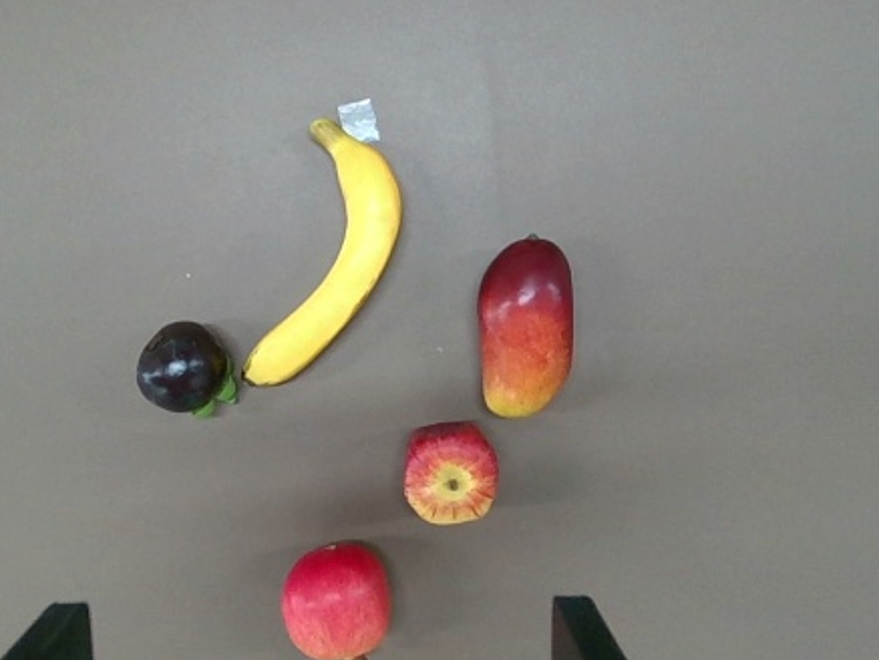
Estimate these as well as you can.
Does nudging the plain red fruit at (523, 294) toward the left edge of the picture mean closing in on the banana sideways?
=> Yes.
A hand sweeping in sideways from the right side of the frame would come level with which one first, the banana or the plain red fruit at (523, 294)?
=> The plain red fruit.
